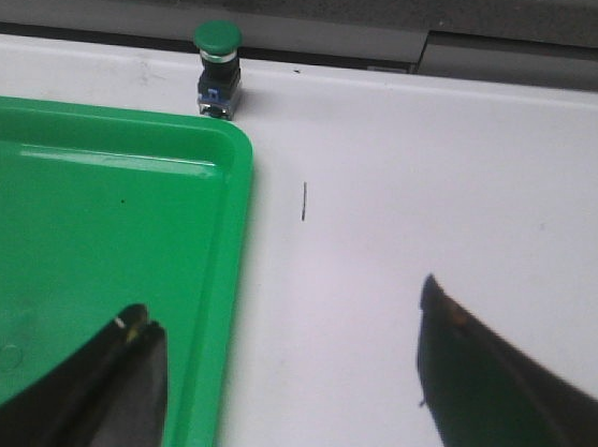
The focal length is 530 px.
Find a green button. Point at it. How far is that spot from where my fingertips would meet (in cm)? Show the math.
Where the fingertips would meet: at (291, 339), depth ≈ 11.7 cm
Green button: at (218, 38), depth ≈ 41.5 cm
Forward = object depth − fingertip depth = 41.5 − 11.7 = 29.8 cm
Right of the fingertips ≈ -5.0 cm
Down from the fingertips ≈ -15.4 cm
Total distance = √(forward² + right² + down²) = √(29.8² + (-5.0)² + (-15.4)²) = 33.9 cm
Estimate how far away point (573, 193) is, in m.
0.44
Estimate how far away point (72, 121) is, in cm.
41.2
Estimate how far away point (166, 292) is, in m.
0.36
